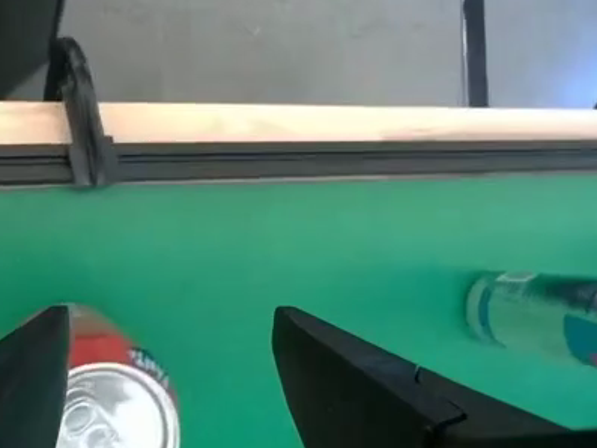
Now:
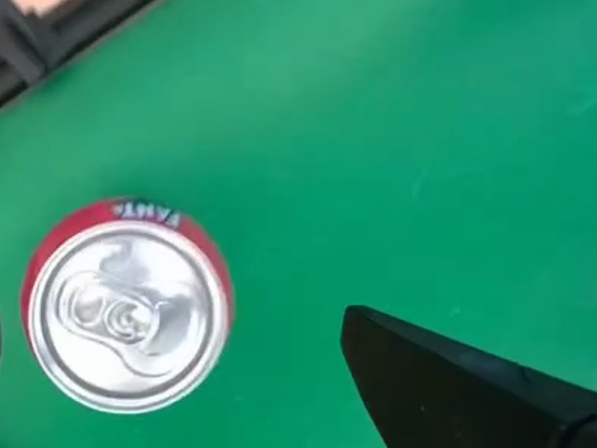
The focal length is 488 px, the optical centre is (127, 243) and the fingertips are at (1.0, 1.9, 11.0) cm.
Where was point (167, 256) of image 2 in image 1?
[150, 410]
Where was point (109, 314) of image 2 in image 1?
[88, 434]
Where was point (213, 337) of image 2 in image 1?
out of view
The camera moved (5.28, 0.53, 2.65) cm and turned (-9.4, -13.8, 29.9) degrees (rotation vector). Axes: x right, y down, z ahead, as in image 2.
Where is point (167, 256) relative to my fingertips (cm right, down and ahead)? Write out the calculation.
Match in image 1: (150, 410)
Lens distortion: small
With the camera's turn undone = (150, 410) rotated by (9.4, 13.8, -29.9) degrees = (326, 270)
Parallax in x = 326 - 167 = 159 px
Pixels from centre = 326 - 127 = 199 px
Depth = (focal length * move right - pixels from centre * move ahead) / parallax = (488 * 5.28 - 199 * 2.65) / 159 = (2576.64 - 527.35) / 159 = 2049.29 / 159 = 12.9 cm
Right of the camera = (x - centre x) * depth / focal length = (167 - 127) * 12.9 / 488 = 1.1 cm
Down from the camera = (y - centre y) * depth / focal length = (256 - 243) * 12.9 / 488 = 0.3 cm
Offset = (right, down, depth) - fingertips = (1.1, 0.3, 12.9) - (1.0, 1.9, 11.0) = (0.1, -1.6, 1.9) cm
Would closing now pinch that exact spot? no
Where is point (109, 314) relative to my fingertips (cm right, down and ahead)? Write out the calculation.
Match in image 1: (88, 434)
Lens distortion: small
With the camera's turn undone = (88, 434) rotated by (9.4, 13.8, -29.9) degrees = (280, 318)
Parallax in x = 280 - 109 = 171 px
Pixels from centre = 280 - 127 = 153 px
Depth = (focal length * move right - pixels from centre * move ahead) / parallax = (488 * 5.28 - 153 * 2.65) / 171 = (2576.64 - 405.45) / 171 = 2171.19 / 171 = 12.7 cm
Right of the camera = (x - centre x) * depth / focal length = (109 - 127) * 12.7 / 488 = -0.5 cm
Down from the camera = (y - centre y) * depth / focal length = (314 - 243) * 12.7 / 488 = 1.8 cm
Offset = (right, down, depth) - fingertips = (-0.5, 1.8, 12.7) - (1.0, 1.9, 11.0) = (-1.5, -0.1, 1.7) cm
Would closing now pinch that exact spot? no
